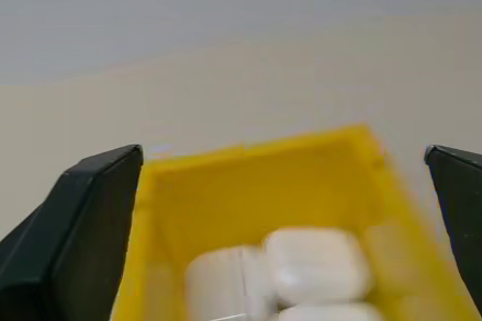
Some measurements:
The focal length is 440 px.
Question: The white case seen at [317, 264]: how wide? A rough figure will do. Reply in plain English.
Answer: To grasp the white case seen at [317, 264], the gripper must open about 2 inches.

Question: depth from camera for the white case seen at [317, 264]
A rough figure will do. Reply in plain English.
Answer: In this image, the depth of the white case seen at [317, 264] is roughly 8 inches.

